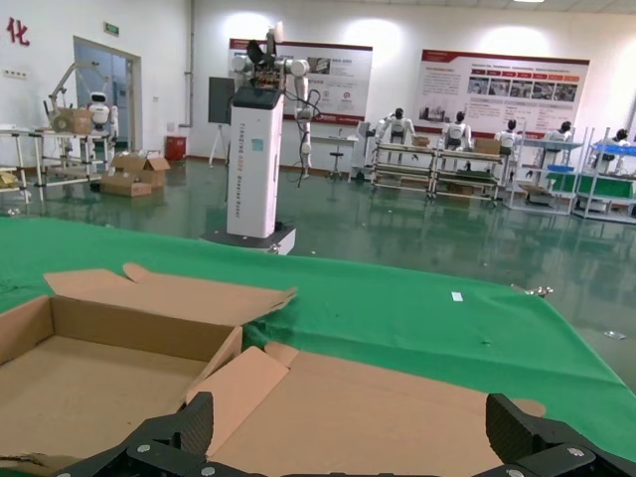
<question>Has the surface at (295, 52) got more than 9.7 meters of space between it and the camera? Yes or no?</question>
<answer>no</answer>
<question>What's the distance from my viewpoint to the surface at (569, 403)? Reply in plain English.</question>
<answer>Close to 0.44 meters.</answer>
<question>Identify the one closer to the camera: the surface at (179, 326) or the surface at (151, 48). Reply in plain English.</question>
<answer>The surface at (179, 326) is nearer.</answer>
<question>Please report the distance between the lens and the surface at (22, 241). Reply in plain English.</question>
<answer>About 0.78 meters.</answer>
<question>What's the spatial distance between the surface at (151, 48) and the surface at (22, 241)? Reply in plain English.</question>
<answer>Estimated: 6.31 meters.</answer>
